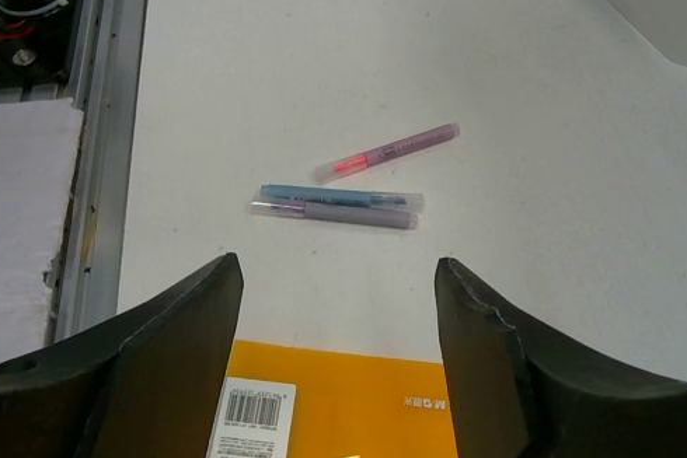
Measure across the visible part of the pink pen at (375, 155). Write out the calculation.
Actual span ~ 12.1 cm
Endpoints: (314, 176), (458, 129)
Apparent span = sqrt((458 - 314)**2 + (176 - 129)**2) = 151 px
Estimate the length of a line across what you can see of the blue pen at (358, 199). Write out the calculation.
Actual span ~ 11.9 cm
Endpoints: (261, 193), (422, 203)
Apparent span = sqrt((422 - 261)**2 + (203 - 193)**2) = 161 px
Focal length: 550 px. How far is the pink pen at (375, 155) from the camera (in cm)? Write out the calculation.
Depth = focal length * actual span / apparent span = 550 * 12.1 / 151 = 44.1 cm
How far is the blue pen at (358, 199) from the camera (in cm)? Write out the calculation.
Depth = focal length * actual span / apparent span = 550 * 11.9 / 161 = 40.7 cm
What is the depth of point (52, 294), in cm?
36.7
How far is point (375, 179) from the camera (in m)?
0.419
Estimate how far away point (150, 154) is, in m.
0.429
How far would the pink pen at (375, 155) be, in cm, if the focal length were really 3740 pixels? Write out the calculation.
Depth = focal length * actual span / apparent span = 3740 * 12.1 / 151 = 299.7 cm
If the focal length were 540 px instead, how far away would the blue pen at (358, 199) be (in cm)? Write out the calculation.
Depth = focal length * actual span / apparent span = 540 * 11.9 / 161 = 39.9 cm
